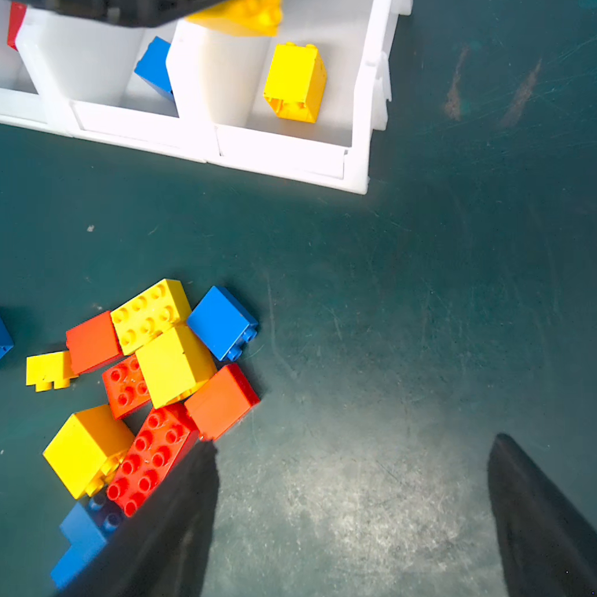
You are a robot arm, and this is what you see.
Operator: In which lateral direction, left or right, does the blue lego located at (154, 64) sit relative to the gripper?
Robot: Left
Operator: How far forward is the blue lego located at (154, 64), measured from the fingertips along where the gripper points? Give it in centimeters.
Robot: 26.8 cm
